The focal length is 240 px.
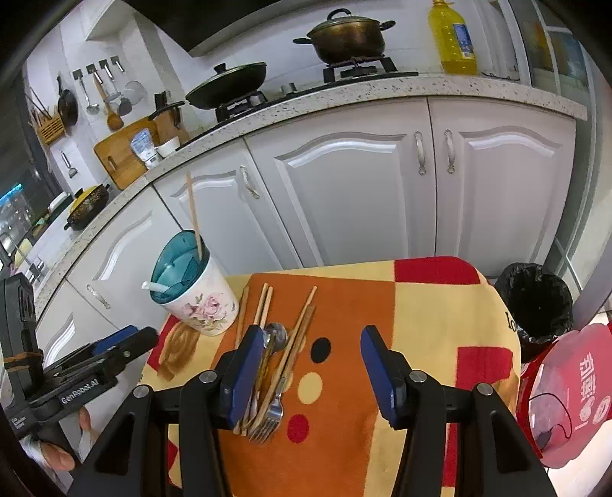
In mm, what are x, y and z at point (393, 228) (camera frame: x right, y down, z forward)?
(235, -119, 615)

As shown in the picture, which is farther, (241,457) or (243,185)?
(243,185)

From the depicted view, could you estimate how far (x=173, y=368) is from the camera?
1.123ft

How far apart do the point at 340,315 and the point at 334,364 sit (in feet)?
0.237

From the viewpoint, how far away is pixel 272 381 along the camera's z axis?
274 mm

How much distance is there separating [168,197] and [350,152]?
0.655m

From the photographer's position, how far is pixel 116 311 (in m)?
0.573

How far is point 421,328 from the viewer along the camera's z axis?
0.264 m

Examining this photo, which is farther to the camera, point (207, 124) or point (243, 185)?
point (207, 124)

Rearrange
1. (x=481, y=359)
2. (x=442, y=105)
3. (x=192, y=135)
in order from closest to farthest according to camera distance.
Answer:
(x=481, y=359) → (x=442, y=105) → (x=192, y=135)

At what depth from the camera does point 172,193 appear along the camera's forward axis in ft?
2.321

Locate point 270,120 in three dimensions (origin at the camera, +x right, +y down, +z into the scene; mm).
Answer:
(-85, -337, 443)

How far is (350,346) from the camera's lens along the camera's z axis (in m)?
0.282

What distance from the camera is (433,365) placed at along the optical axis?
227mm

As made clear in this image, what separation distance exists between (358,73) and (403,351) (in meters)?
0.718

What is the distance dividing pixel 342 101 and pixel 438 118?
206mm

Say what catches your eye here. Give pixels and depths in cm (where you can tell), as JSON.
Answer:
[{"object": "red bag", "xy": [573, 393]}, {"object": "black bin", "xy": [535, 302]}, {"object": "white spoon", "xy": [153, 286], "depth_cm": 30.1}, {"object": "oil bottle", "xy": [455, 38]}]

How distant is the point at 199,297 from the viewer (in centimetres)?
30.4
